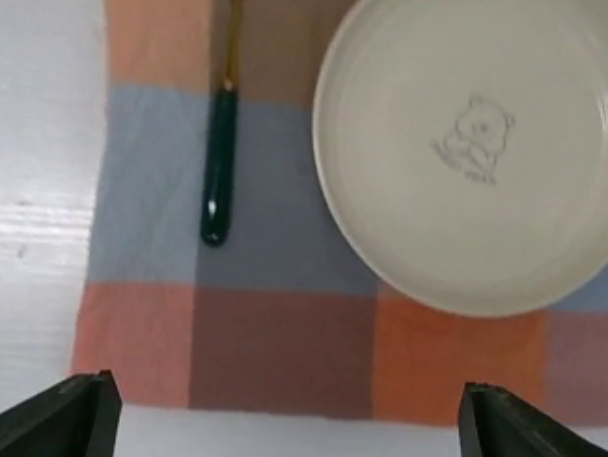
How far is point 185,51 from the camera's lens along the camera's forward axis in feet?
1.273

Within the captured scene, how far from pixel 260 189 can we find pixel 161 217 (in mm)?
55

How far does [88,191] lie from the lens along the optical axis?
1.305 feet

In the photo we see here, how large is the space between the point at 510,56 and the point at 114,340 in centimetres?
26.9

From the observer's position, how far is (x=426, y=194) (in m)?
0.419

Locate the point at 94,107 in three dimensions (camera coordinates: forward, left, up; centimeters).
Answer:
(39.8, 11.1, 6.3)

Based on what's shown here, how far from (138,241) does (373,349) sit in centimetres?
14.4

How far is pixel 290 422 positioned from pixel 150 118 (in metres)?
0.183

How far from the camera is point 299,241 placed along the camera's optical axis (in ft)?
1.341

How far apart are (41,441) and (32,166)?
0.992ft

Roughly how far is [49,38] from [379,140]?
0.182 metres

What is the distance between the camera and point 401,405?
417 millimetres

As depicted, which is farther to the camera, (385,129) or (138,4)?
(385,129)

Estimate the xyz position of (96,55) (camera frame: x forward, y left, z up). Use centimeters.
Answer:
(39.9, 10.9, 9.0)

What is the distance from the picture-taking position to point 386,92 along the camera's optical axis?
415 millimetres

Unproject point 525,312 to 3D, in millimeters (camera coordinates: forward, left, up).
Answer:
(427, -130, -50)

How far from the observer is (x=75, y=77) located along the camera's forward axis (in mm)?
397

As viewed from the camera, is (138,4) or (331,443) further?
(331,443)

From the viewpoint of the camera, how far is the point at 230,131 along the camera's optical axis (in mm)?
397

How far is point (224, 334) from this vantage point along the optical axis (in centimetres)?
40.2

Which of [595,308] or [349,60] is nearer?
[349,60]
